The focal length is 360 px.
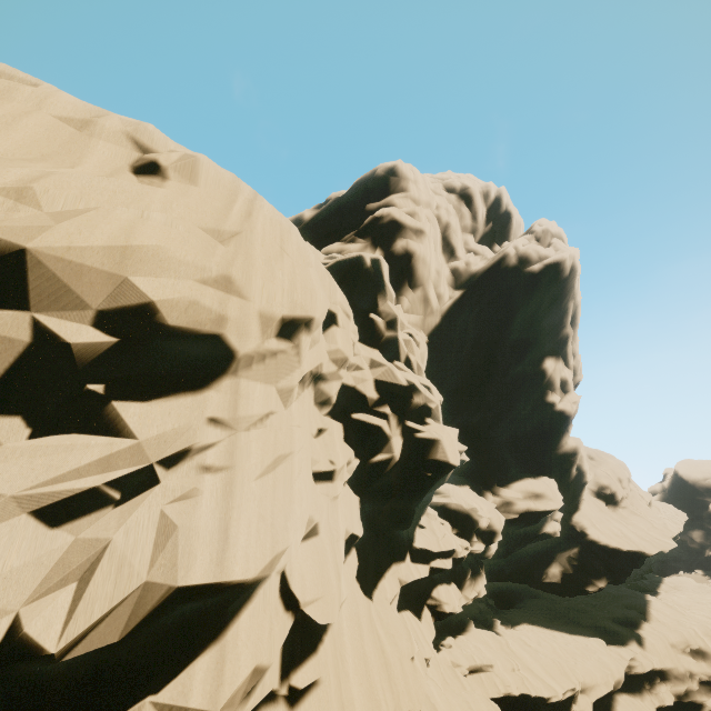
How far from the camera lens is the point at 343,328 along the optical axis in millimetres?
13125

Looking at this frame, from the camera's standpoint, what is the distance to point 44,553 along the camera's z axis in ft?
13.6

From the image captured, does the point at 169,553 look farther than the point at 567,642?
No

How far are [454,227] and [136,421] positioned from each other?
28093 millimetres

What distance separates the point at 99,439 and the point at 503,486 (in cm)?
2897

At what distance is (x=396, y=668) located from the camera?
10.1 m

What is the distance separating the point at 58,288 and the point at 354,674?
10701 mm

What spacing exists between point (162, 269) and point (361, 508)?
10.9 metres

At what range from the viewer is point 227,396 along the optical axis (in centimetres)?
632

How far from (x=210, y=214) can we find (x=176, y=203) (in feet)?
2.14

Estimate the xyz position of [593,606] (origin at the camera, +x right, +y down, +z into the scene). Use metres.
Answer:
(21.51, 22.62, 32.09)

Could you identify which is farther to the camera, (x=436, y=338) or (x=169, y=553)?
(x=436, y=338)

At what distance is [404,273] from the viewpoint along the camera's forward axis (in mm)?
22750

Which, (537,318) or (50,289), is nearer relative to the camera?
(50,289)

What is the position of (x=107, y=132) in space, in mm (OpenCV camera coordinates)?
(-5571, -4998, 7977)

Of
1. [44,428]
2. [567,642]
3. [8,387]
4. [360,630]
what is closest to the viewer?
[8,387]

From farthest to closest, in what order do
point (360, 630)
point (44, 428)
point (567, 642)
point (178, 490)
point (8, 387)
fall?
point (567, 642)
point (360, 630)
point (178, 490)
point (44, 428)
point (8, 387)

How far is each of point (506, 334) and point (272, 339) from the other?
25792 millimetres

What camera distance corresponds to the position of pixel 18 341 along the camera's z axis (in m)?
4.21

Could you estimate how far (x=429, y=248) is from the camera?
2419 cm

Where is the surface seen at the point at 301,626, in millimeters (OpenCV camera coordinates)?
(-1166, 5856, 7695)

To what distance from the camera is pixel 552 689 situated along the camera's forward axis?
1850 centimetres

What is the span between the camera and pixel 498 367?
94.4ft
